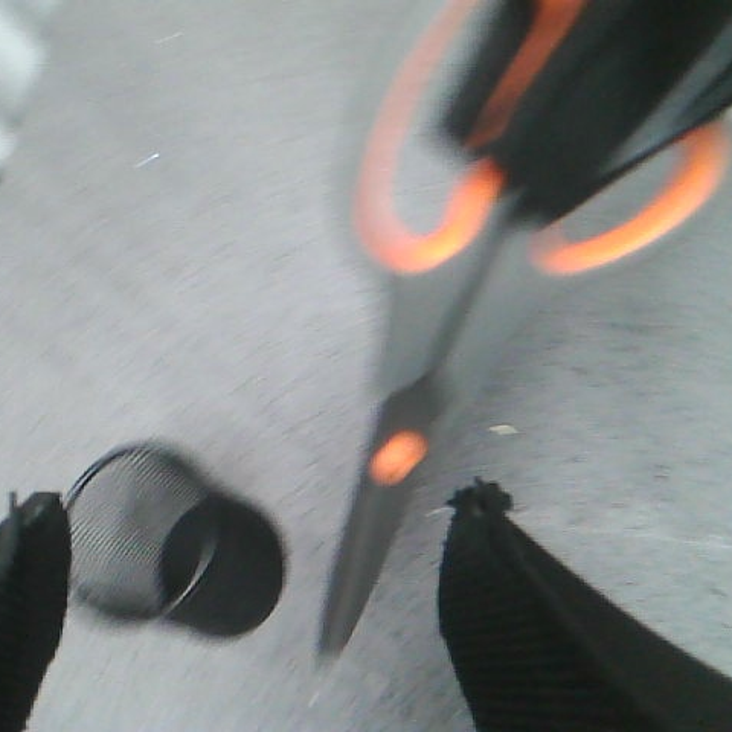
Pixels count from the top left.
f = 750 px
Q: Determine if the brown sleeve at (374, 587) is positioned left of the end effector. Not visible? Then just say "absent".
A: absent
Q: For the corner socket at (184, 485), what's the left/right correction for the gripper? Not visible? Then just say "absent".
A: absent
